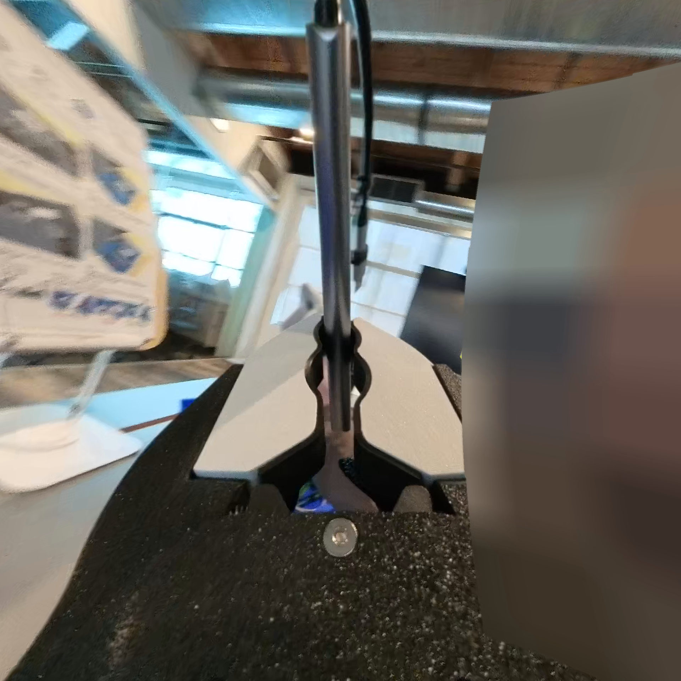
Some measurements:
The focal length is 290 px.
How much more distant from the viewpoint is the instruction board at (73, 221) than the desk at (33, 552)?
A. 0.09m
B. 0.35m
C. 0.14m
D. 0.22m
C
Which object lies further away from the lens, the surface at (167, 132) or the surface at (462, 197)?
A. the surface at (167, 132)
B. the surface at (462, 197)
A
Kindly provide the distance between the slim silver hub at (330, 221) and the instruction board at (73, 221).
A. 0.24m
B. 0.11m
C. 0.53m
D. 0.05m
C
